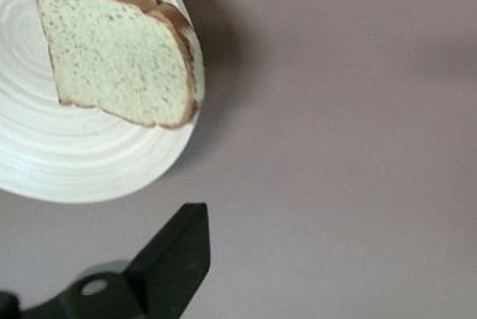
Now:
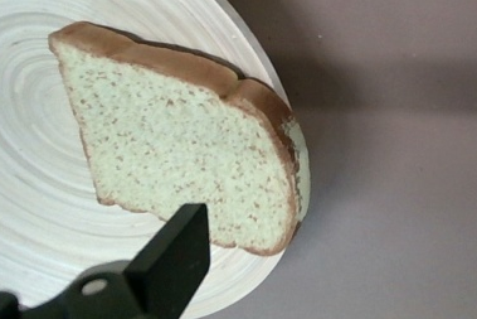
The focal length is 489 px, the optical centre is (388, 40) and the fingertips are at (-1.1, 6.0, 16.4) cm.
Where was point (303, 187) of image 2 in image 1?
[197, 74]
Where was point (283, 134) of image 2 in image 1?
[182, 35]
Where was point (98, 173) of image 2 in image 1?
[60, 79]
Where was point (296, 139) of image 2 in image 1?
[192, 41]
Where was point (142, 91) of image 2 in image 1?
[93, 11]
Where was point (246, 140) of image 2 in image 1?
[159, 40]
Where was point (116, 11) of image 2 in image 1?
out of view
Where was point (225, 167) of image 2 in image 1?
[147, 62]
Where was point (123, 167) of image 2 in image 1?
[78, 71]
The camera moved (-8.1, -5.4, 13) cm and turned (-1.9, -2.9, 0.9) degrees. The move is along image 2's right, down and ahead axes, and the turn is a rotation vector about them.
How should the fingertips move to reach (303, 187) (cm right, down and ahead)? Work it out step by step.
Same point in image 1: (197, 74)
Lens distortion: small
With the camera's turn undone = (197, 74) rotated by (1.9, 2.9, -0.9) degrees = (226, 60)
Shift in y = 60 - 187 = -127 px
Pixels from centre = 60 - 40 = 20 px
Depth = (focal length × move down - pixels from centre × move ahead) / shift = (489 × (-5.4) - 20 × 13) / (-127) = (-2640.6 - 260) / (-127) = -2900.6 / (-127) = 22.8 cm
Right of the camera = (x - centre x) × depth / focal length = (303 - 388) × 22.8 / 489 = -4.0 cm
Down from the camera = (y - centre y) × depth / focal length = (187 - 40) × 22.8 / 489 = 6.9 cm
From the fingertips = (right, down, depth) - fingertips = (-4.0, 6.9, 22.8) - (-1.1, 6.0, 16.4) = (-2.9, 0.9, 6.4) cm
Between the fingers? no
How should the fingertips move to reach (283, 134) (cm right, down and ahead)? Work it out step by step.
Same point in image 1: (182, 35)
Lens distortion: small
With the camera's turn undone = (182, 35) rotated by (1.9, 2.9, -0.9) degrees = (210, 22)
Shift in y = 22 - 134 = -112 px
Pixels from centre = 22 - 40 = -18 px
Depth = (focal length × move down - pixels from centre × move ahead) / shift = (489 × (-5.4) - (-18) × 13) / (-112) = (-2640.6 - (-234)) / (-112) = -2406.6 / (-112) = 21.5 cm
Right of the camera = (x - centre x) × depth / focal length = (283 - 388) × 21.5 / 489 = -4.6 cm
Down from the camera = (y - centre y) × depth / focal length = (134 - 40) × 21.5 / 489 = 4.1 cm
From the fingertips = (right, down, depth) - fingertips = (-4.6, 4.1, 21.5) - (-1.1, 6.0, 16.4) = (-3.5, -1.9, 5.1) cm
Between the fingers? no
